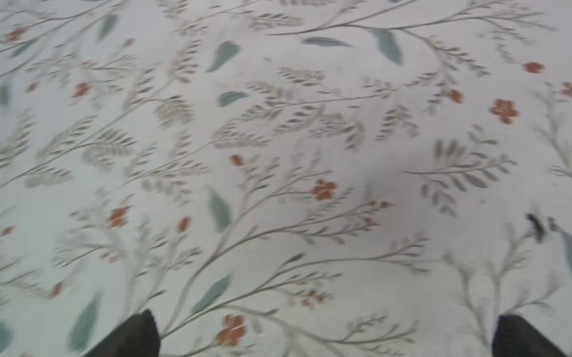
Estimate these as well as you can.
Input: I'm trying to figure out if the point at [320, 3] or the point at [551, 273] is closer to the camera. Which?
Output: point at [551, 273]
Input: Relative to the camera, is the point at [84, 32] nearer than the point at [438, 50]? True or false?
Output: false
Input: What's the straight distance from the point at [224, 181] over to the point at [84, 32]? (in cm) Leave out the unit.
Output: 20.1
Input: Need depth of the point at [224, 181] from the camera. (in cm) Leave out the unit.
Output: 24.4
